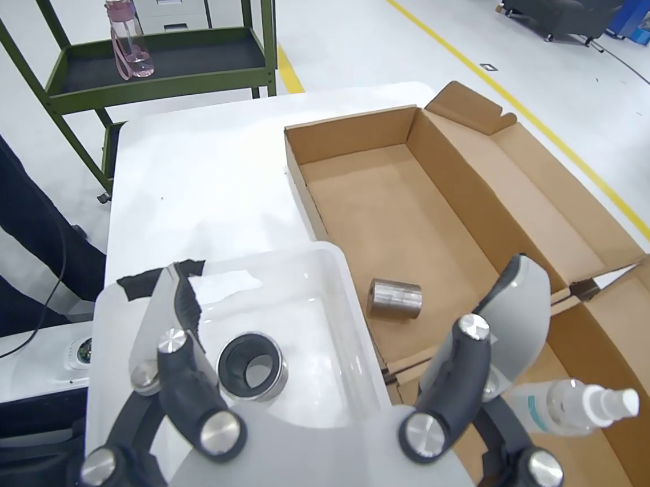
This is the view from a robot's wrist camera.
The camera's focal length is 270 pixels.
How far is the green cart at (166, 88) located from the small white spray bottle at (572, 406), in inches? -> 41.1
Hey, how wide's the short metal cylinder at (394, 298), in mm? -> 40
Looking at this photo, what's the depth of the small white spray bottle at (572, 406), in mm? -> 169
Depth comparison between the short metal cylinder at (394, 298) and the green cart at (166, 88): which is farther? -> green cart
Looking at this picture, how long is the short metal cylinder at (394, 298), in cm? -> 5.6
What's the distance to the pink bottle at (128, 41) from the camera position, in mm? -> 768
